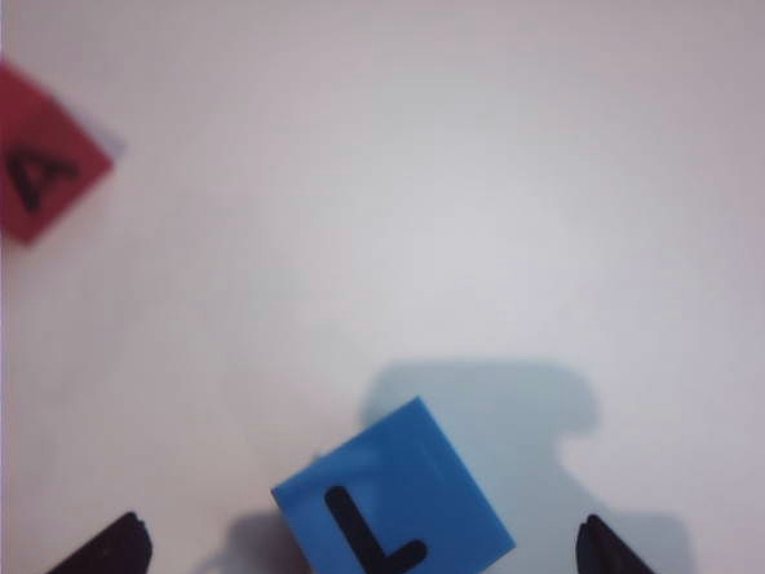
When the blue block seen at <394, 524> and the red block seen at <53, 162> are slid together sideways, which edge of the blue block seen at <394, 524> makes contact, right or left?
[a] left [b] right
a
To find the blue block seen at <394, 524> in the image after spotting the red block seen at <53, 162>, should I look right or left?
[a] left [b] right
b
